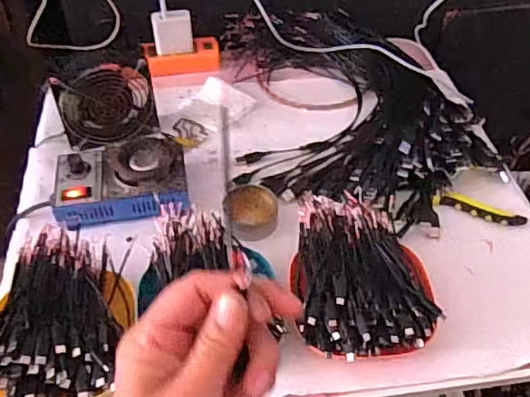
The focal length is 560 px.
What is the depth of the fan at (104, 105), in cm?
71.5
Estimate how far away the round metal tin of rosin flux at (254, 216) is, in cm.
64.3
